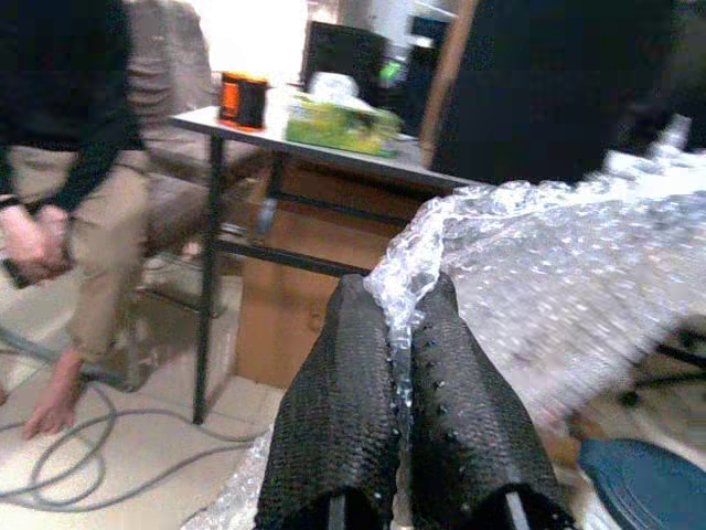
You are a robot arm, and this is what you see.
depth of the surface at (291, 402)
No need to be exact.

0.06 m

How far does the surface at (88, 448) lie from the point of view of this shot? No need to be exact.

0.93 m

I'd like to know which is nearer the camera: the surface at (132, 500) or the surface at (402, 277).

the surface at (402, 277)

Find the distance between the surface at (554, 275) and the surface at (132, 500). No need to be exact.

0.99 m

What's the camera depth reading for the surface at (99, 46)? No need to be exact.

0.90 m

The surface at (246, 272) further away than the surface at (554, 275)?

yep

